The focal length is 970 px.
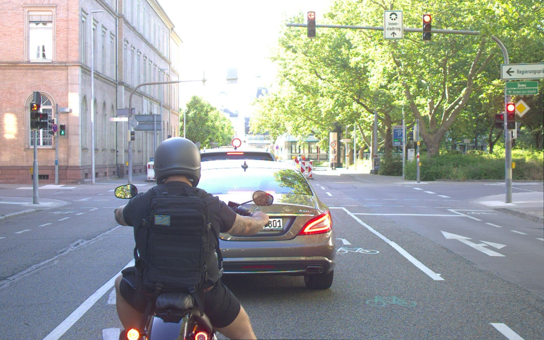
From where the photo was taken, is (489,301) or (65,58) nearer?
(489,301)

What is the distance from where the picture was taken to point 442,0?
5235cm

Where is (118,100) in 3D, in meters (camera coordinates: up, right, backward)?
(3.90, -9.03, -57.68)

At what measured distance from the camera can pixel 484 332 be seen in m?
8.42

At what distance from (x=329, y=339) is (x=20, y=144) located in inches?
1672

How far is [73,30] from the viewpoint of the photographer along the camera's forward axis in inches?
1901

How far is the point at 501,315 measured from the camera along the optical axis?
9309 mm

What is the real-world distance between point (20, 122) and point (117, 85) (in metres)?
10.2

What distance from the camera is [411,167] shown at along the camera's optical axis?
6090 cm

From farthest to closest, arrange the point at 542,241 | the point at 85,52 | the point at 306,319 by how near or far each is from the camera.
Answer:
the point at 85,52
the point at 542,241
the point at 306,319

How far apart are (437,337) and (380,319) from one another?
0.85m

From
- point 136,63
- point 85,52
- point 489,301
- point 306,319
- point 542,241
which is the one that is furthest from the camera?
point 136,63

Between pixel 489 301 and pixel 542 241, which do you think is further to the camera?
pixel 542 241

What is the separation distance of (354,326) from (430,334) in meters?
0.70

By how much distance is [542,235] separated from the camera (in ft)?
63.3

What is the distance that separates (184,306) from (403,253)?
1042 centimetres

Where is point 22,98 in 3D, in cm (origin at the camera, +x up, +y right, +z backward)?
(337, -1233, -4836)

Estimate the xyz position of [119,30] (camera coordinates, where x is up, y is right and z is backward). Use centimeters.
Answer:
(811, -906, -5818)

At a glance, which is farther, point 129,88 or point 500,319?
point 129,88

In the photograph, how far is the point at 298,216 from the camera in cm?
978

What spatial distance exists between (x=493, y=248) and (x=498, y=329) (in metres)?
7.78

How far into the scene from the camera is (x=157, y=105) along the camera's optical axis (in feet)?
243

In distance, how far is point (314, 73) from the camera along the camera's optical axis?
75.8m
